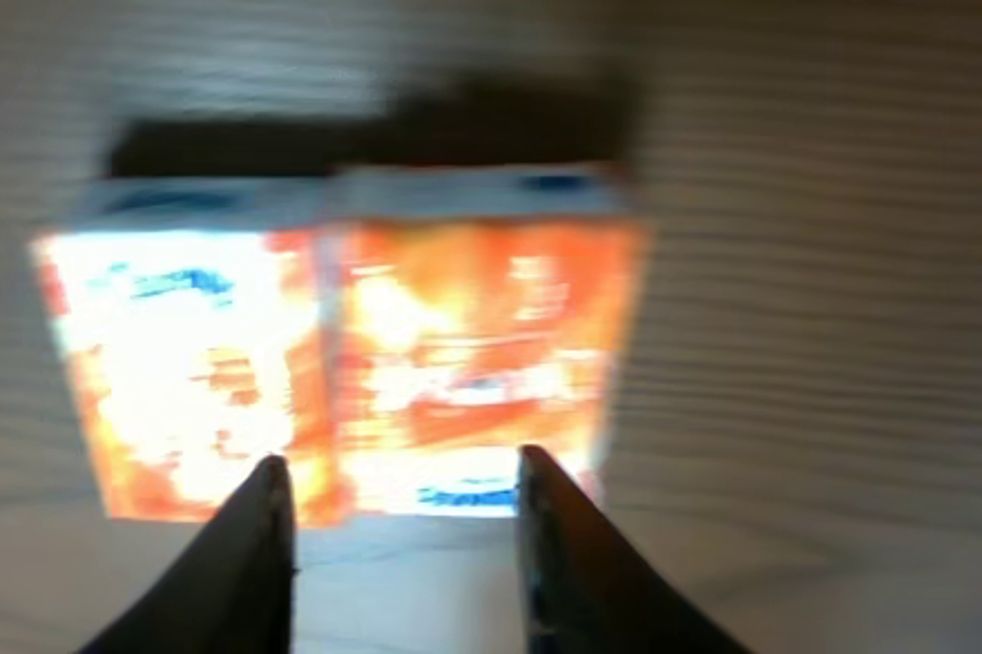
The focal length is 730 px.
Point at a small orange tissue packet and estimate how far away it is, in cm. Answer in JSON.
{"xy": [177, 264], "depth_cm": 12.8}
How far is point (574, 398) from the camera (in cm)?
13.5
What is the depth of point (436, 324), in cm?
12.9
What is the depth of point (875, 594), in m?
0.193
